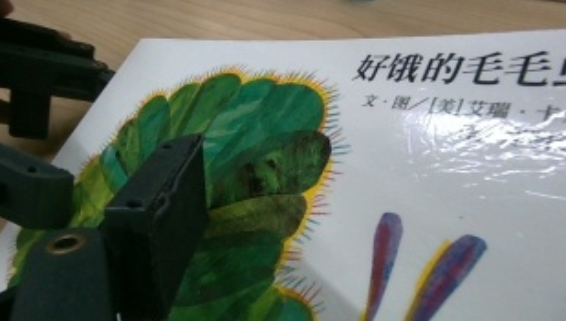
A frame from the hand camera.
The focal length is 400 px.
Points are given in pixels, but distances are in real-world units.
The distance from the point at (43, 50) to the point at (185, 180) is 0.176 m.
Measured from the camera, the point at (85, 17) is 0.342 m away.
Measured from the camera, the point at (480, 2) is 0.191 m away.
The point at (239, 200) appears at a camera distance of 0.093 m.
The z-distance from the camera to the point at (30, 52) is 0.196 m.
